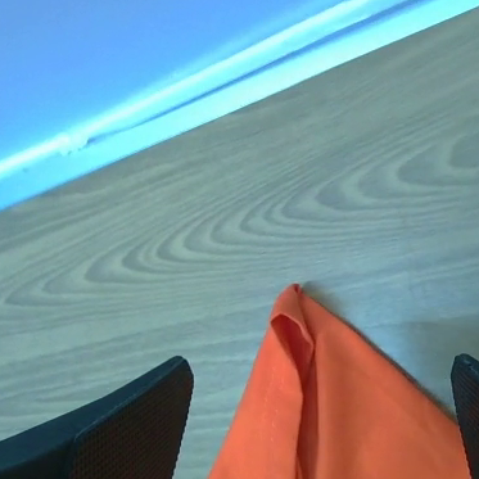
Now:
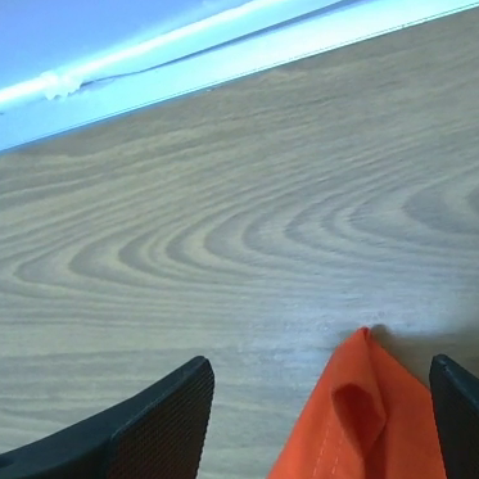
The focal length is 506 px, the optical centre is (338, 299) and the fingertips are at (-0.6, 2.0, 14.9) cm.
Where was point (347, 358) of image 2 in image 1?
[283, 305]
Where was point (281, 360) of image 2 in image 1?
[244, 319]
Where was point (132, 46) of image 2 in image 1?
[124, 109]
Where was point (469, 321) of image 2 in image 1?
[363, 270]
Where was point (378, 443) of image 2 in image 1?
[310, 364]
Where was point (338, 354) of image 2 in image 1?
[277, 303]
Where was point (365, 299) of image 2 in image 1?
[296, 266]
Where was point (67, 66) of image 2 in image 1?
[75, 127]
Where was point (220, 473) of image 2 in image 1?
[206, 414]
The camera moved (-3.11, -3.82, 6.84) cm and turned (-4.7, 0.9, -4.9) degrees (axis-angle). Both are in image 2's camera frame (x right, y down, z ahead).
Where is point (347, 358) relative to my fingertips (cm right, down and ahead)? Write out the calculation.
In image 1: (283, 305)
Lens distortion: small
Without the rotation = (283, 305) rotated by (4.7, -0.9, 4.9) degrees = (276, 258)
Disparity in y = 258 − 358 = -100 px
Pixels from centre = 258 − 299 = -41 px
Depth = (focal length × move down − pixels from centre × move ahead) ÷ disparity = (506 × (-3.82) − (-41) × 6.84) ÷ (-100) = (-1932.92 − (-280.44)) ÷ (-100) = -1652.48 ÷ (-100) = 16.5 cm
Right of the camera = (x − centre x) × depth ÷ focal length = (347 − 338) × 16.5 ÷ 506 = 0.3 cm
Down from the camera = (y − centre y) × depth ÷ focal length = (358 − 299) × 16.5 ÷ 506 = 1.9 cm
From the fingertips = (right, down, depth) − fingertips = (0.3, 1.9, 16.5) − (-0.6, 2.0, 14.9) = (0.9, -0.1, 1.6) cm
Between the fingers? maybe
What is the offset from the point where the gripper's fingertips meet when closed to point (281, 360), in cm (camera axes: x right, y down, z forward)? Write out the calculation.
In image 1: (244, 319)
Lens distortion: small
Without the rotation = (244, 319) rotated by (4.7, -0.9, 4.9) degrees = (236, 269)
Disparity in y = 269 − 360 = -91 px
Pixels from centre = 269 − 299 = -30 px
Depth = (focal length × move down − pixels from centre × move ahead) ÷ disparity = (506 × (-3.82) − (-30) × 6.84) ÷ (-91) = (-1932.92 − (-205.2)) ÷ (-91) = -1727.72 ÷ (-91) = 19.0 cm
Right of the camera = (x − centre x) × depth ÷ focal length = (281 − 338) × 19.0 ÷ 506 = -2.1 cm
Down from the camera = (y − centre y) × depth ÷ focal length = (360 − 299) × 19.0 ÷ 506 = 2.3 cm
From the fingertips = (right, down, depth) − fingertips = (-2.1, 2.3, 19.0) − (-0.6, 2.0, 14.9) = (-1.5, 0.3, 4.1) cm
Between the fingers? no
